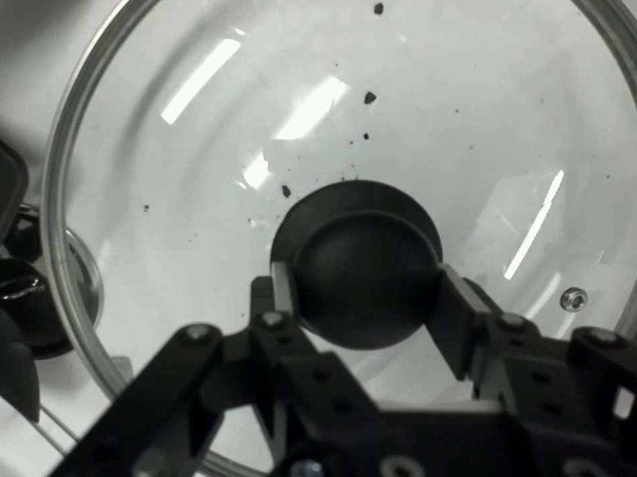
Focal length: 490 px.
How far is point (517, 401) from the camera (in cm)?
9.0
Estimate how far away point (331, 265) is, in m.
0.162
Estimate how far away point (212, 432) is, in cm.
12.0
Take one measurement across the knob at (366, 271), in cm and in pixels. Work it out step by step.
Real span ≈ 6.2 cm
Endpoints: (326, 186), (399, 341)
Span in pixels = √((399 − 326)² + (341 − 186)²) = 171 px
